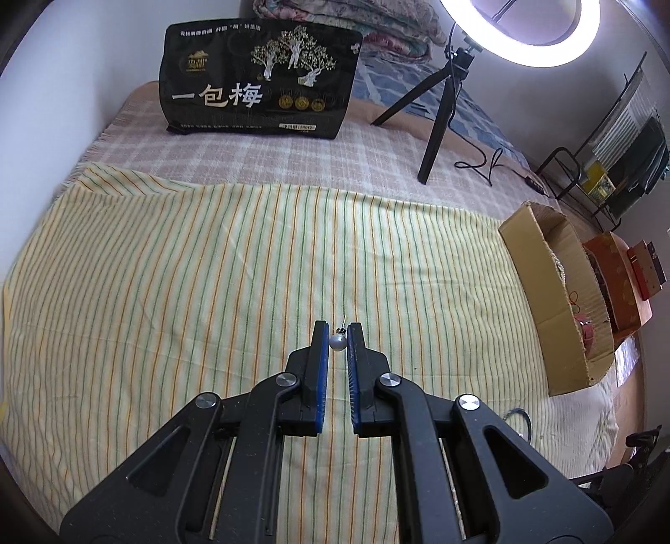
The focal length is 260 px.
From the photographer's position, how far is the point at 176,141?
245 mm

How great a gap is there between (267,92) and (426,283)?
27.5 centimetres

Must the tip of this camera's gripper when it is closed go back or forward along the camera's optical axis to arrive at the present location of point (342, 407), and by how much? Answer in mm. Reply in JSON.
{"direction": "forward", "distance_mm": 31}

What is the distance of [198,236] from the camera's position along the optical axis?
0.194 meters

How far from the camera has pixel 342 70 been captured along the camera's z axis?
24.4 centimetres

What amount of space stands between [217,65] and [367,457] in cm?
40.0

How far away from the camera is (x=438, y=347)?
20.4 cm

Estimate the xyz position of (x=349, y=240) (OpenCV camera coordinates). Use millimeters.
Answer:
(12, -22, 234)

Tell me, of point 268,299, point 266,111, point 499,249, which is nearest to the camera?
point 268,299

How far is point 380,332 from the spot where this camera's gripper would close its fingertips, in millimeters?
80

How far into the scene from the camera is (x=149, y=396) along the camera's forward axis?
0.125 meters

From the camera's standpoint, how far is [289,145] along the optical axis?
288 millimetres

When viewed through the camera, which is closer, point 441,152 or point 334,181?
point 334,181

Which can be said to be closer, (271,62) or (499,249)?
(271,62)

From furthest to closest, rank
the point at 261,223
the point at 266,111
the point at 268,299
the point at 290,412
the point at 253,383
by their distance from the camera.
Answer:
the point at 266,111, the point at 261,223, the point at 268,299, the point at 253,383, the point at 290,412

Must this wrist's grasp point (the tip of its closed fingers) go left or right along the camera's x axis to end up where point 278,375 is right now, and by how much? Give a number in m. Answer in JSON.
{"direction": "left", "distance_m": 0.019}

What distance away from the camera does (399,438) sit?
6.3 cm

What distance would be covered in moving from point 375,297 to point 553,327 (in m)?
0.231

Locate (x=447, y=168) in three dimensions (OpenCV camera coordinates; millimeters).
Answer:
(177, -153, 363)

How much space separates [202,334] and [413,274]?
0.188 m

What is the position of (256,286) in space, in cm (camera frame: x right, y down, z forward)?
(-6.0, 1.7, 18.9)

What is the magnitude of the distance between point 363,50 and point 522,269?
38.13 inches

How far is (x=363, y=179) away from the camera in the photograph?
11.25 inches

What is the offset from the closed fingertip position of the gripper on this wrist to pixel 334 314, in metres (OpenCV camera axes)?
(-0.001, 0.003, 0.066)

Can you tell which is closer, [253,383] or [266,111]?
[253,383]

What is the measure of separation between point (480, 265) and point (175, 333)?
1.017 feet

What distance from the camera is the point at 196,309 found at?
165 mm
